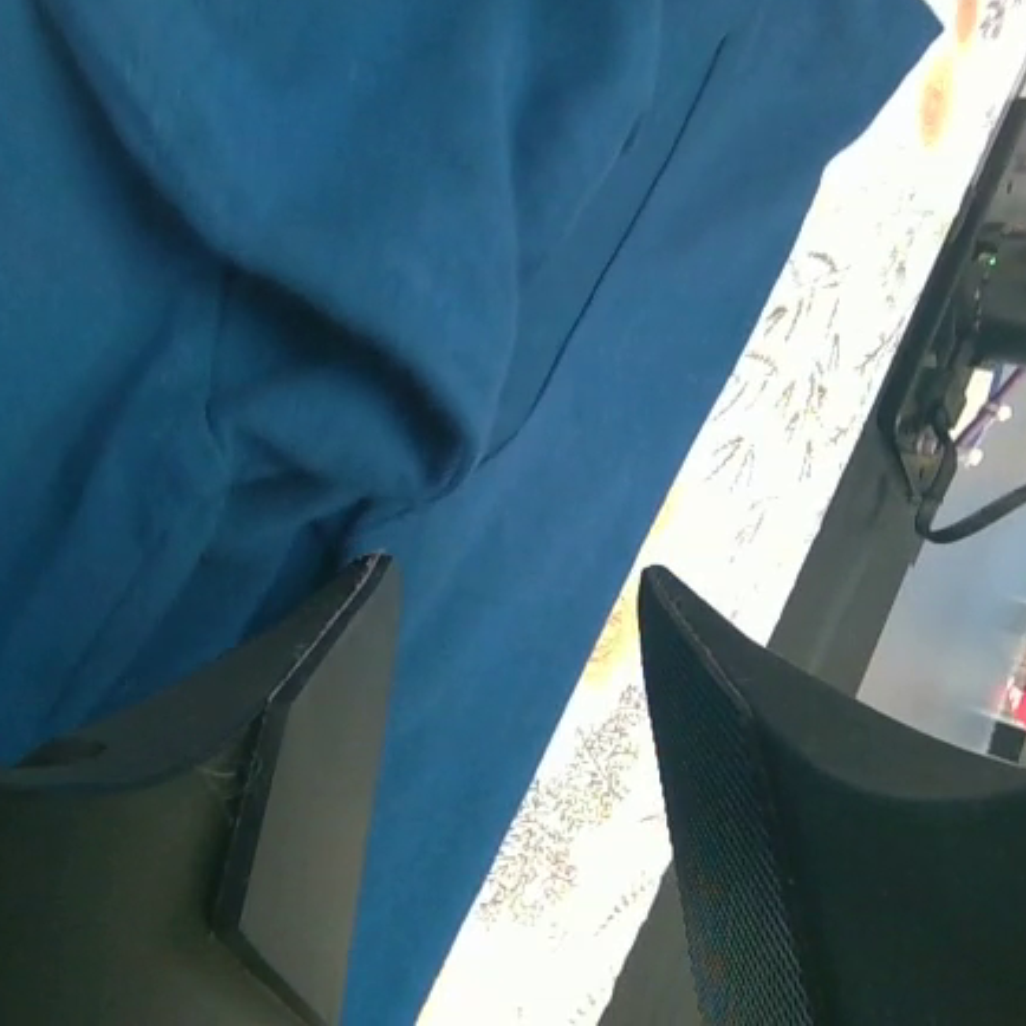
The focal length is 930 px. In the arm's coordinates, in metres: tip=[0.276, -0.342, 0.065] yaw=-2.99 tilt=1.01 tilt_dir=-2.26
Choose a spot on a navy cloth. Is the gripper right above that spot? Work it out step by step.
Navy cloth: at (244, 239)
Going straight down, the gripper lands at: (359, 528)
Offset right in the image ≈ -0.030 m
Offset up in the image ≈ 0.054 m
Image right, in the arm's axes = (cos(yaw), sin(yaw)) = (cos(-2.99), sin(-2.99)) = (-0.989, -0.151)
Image up, in the arm's axes = (-sin(yaw), cos(yaw)) = (0.151, -0.989)
Move = offset right × image right + offset up × image up = -0.030 × (-0.989, -0.151) + 0.054 × (0.151, -0.989) = (0.038, -0.049) m
Target = tip + move = (0.276, -0.342) + (0.038, -0.049) = (0.314, -0.391) m
Length of the move = √(0.038² + (-0.049)²) = 0.062 m
Lined up (within 0.02 m)? 0.062 ≥ 0.02, so no
